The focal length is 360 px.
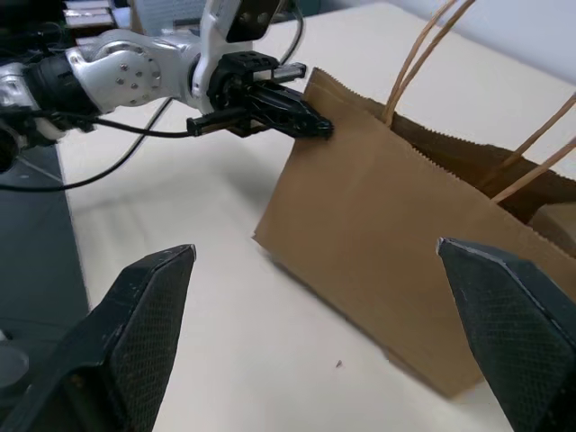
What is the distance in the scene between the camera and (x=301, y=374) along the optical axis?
26.8cm

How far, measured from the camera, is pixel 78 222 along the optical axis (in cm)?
36.3

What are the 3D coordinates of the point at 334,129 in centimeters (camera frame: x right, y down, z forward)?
(3.5, -5.9, 24.3)

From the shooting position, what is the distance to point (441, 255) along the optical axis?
10.2 centimetres

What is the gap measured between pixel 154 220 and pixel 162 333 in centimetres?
31.1

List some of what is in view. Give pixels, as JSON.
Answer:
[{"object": "bag", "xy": [388, 224]}]

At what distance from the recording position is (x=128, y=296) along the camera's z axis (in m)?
0.068

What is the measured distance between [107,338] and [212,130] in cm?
22.1

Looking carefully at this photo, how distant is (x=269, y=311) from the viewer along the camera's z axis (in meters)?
0.302

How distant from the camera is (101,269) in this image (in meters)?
0.329

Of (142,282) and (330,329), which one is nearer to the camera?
(142,282)

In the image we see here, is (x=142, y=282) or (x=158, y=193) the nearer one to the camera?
(x=142, y=282)

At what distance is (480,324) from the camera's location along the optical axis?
0.272 ft

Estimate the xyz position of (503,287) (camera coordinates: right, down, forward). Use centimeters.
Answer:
(4.6, 1.5, 7.4)

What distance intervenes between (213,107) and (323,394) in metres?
0.233

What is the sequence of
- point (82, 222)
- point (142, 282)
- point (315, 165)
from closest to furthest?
point (142, 282), point (315, 165), point (82, 222)

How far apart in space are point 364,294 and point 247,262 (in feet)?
0.390

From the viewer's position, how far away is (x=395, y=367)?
0.272m
